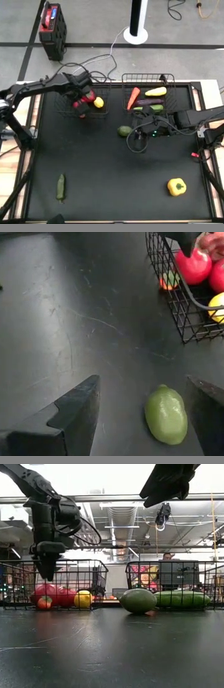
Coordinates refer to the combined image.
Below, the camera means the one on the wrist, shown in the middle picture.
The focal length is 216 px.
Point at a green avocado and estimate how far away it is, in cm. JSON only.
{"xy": [166, 414], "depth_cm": 27.0}
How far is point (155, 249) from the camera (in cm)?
48.1
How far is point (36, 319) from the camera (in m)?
0.375
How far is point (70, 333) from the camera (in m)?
0.365
